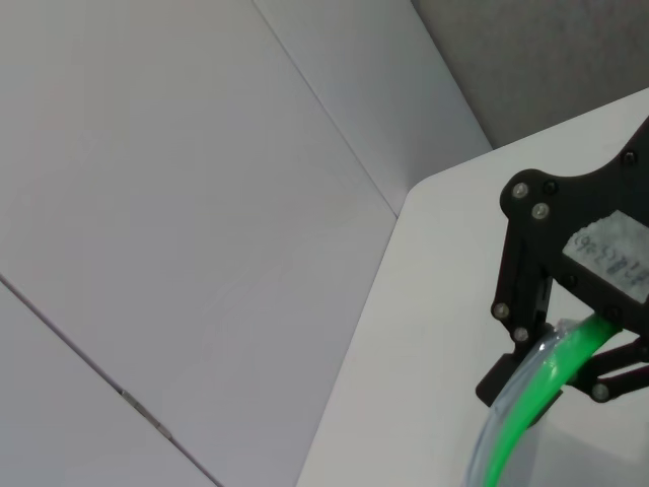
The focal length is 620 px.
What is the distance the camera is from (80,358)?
1.200 ft

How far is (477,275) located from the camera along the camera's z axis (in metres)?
0.52

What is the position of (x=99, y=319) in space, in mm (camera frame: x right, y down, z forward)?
(-133, 45, 381)

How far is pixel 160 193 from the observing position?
1.440 ft

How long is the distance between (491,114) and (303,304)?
52.3 cm

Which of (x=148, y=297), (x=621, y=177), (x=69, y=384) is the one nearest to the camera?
(x=621, y=177)

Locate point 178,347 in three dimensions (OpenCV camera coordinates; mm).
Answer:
(-94, 69, 421)

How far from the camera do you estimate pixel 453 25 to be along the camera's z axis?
833 millimetres

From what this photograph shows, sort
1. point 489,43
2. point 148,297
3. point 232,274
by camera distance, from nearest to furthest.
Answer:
point 148,297
point 232,274
point 489,43

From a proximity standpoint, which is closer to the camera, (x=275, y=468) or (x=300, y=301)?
(x=275, y=468)

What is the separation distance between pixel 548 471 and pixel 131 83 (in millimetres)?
367

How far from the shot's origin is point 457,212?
0.62m

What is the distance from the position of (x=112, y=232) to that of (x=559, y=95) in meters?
0.67

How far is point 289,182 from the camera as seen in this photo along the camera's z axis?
55.3cm

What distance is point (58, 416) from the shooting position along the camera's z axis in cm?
34.9

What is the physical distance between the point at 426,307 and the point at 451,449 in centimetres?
15.5

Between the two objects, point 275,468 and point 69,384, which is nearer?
point 69,384

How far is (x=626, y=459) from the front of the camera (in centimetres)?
32.1

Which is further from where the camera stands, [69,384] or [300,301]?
[300,301]

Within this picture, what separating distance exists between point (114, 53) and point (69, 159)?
94mm

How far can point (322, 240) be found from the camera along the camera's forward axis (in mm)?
572

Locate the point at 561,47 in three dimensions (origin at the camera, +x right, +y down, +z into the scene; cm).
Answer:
(31.0, -25.4, 79.6)

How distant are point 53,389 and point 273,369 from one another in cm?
17.7
